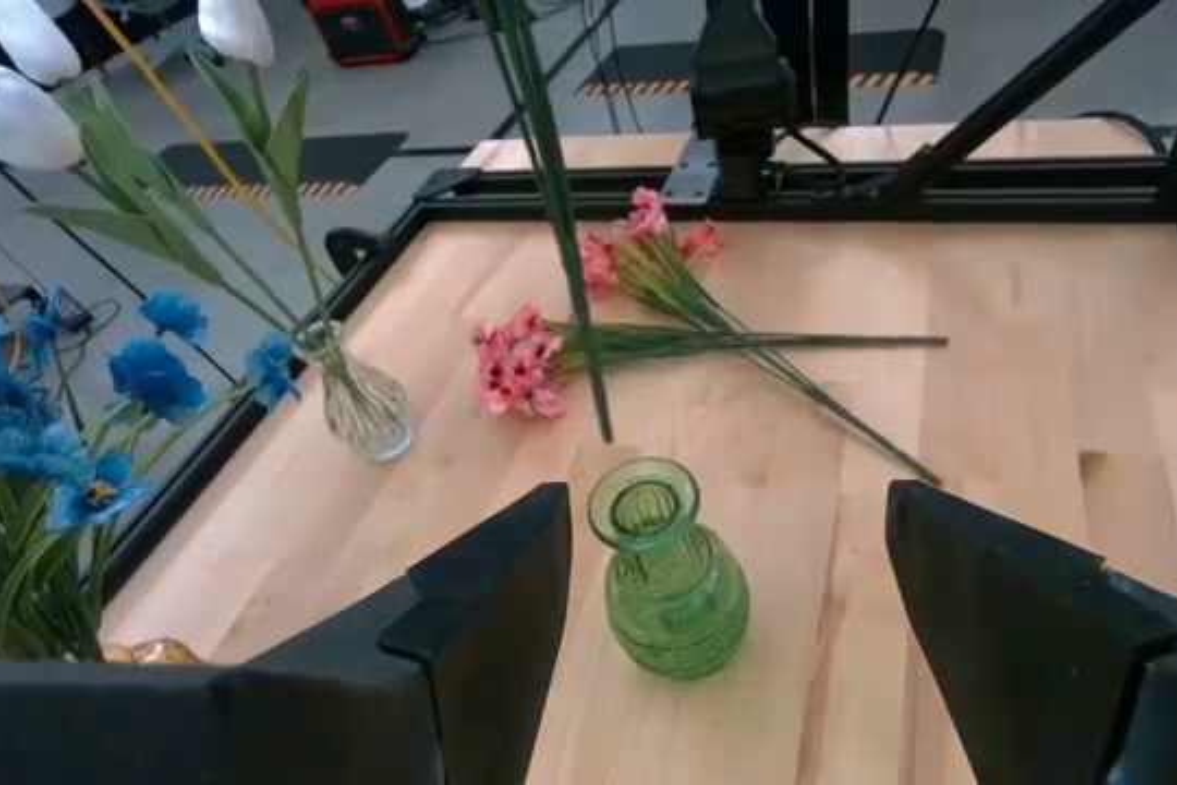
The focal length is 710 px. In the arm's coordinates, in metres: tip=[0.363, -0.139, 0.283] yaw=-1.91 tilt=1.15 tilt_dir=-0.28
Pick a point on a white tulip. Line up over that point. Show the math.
White tulip: pixel (16, 121)
Going straight down, the gripper lands: below the image
Offset right in the image ≈ -0.275 m
Offset up in the image ≈ 0.219 m
Image right, in the arm's axes = (cos(yaw), sin(yaw)) = (cos(-1.91), sin(-1.91)) = (-0.333, -0.943)
Image up, in the arm's axes = (-sin(yaw), cos(yaw)) = (0.943, -0.333)
Move = offset right × image right + offset up × image up = -0.275 × (-0.333, -0.943) + 0.219 × (0.943, -0.333) = (0.298, 0.186) m
Target = tip + move = (0.363, -0.139) + (0.298, 0.186) = (0.661, 0.047) m
Distance to move = √(0.298² + 0.186²) = 0.351 m
Lined up to begin with (within 0.02 m)? 0.351 ≥ 0.02, so no
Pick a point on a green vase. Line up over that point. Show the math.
Green vase: pixel (676, 578)
Going straight down, the gripper lands: below the image
Offset right in the image ≈ -0.030 m
Offset up in the image ≈ 0.116 m
Image right, in the arm's axes = (cos(yaw), sin(yaw)) = (cos(-1.91), sin(-1.91)) = (-0.333, -0.943)
Image up, in the arm's axes = (-sin(yaw), cos(yaw)) = (0.943, -0.333)
Move = offset right × image right + offset up × image up = -0.030 × (-0.333, -0.943) + 0.116 × (0.943, -0.333) = (0.119, -0.010) m
Target = tip + move = (0.363, -0.139) + (0.119, -0.010) = (0.482, -0.149) m
Distance to move = √(0.119² + (-0.010)²) = 0.119 m
Lined up to begin with (within 0.02 m)? 0.119 ≥ 0.02, so no
